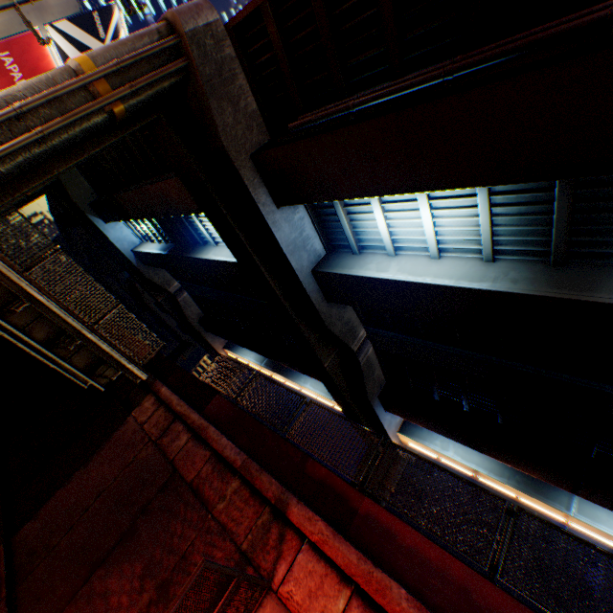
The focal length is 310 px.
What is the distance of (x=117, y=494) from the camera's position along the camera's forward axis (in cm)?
902

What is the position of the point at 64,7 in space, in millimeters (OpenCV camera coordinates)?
(-12440, -15396, 15766)

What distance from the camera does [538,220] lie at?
28.1 ft

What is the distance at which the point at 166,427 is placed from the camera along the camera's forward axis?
1011cm

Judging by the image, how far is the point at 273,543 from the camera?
20.7 ft

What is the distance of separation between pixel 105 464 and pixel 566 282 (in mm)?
15034

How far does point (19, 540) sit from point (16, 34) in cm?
2185

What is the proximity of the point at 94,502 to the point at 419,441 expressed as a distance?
67.5 feet

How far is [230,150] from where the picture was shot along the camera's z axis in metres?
10.5

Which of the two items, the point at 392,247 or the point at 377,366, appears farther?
the point at 377,366

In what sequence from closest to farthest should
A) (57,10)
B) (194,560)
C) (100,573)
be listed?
1. (194,560)
2. (100,573)
3. (57,10)

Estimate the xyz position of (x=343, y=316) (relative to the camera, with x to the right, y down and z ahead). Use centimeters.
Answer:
(200, 54, 1659)

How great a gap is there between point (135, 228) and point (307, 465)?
3107cm

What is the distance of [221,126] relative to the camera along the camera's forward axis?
398 inches

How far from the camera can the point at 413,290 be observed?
36.8ft

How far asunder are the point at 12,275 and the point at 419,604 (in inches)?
496

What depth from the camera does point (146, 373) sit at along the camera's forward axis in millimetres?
12688

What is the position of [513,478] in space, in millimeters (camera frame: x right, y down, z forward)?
(12876, 10675, 19031)

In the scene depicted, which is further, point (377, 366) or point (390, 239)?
point (377, 366)

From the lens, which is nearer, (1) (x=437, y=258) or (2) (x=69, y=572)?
(2) (x=69, y=572)

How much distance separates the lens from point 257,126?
36.2 ft

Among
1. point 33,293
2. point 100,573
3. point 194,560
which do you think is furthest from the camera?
point 33,293

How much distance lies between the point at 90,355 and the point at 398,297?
41.9ft
